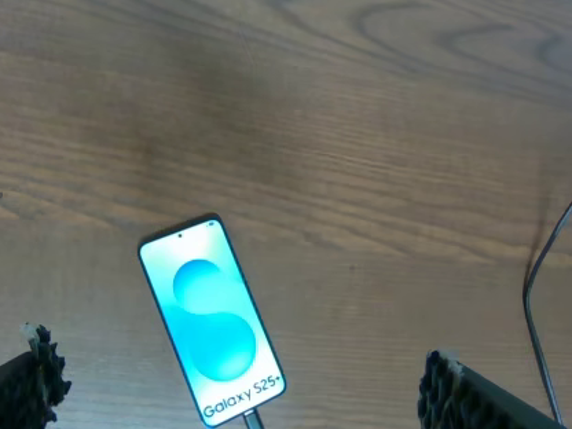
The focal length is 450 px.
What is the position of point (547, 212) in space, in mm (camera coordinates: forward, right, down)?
(513, 283, -2)

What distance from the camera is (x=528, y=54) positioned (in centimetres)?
56.0

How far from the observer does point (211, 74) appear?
419 mm

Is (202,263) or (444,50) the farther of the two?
(444,50)

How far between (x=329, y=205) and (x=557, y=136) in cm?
30.4

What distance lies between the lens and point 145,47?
0.40 meters

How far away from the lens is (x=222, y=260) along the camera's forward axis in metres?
0.37

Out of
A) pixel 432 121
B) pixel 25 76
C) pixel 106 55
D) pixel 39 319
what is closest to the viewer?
pixel 39 319

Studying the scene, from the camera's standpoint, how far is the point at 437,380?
9.6cm

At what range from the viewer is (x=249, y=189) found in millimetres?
406

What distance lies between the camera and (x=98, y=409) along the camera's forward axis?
326 millimetres

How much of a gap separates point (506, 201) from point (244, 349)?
0.33m

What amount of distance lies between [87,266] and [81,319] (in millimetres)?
43

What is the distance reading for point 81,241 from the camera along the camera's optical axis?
349 mm

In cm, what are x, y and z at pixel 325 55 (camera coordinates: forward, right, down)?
(46.5, 3.8, -16.2)

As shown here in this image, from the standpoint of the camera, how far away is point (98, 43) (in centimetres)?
39.1

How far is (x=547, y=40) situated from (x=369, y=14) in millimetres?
240

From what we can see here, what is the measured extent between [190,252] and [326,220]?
0.13m

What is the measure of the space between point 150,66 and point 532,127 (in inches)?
16.72

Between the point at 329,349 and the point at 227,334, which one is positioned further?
the point at 329,349

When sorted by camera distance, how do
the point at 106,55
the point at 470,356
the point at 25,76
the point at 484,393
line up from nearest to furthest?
the point at 484,393 < the point at 25,76 < the point at 106,55 < the point at 470,356

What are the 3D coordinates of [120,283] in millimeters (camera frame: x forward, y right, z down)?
(352, -135, 57)

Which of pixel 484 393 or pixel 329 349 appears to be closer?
pixel 484 393
